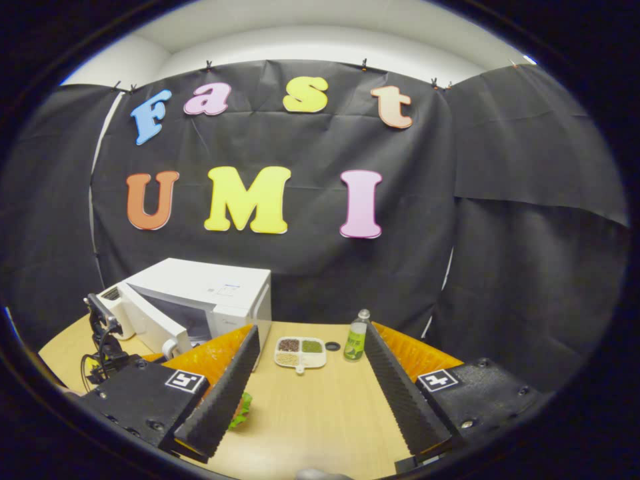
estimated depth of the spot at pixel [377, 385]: 17 in
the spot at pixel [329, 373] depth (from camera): 19 in
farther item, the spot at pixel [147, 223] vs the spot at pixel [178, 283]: The spot at pixel [147, 223]
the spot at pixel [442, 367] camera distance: 3 in
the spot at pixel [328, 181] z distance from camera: 33 in
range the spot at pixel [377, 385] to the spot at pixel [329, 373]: 6 in
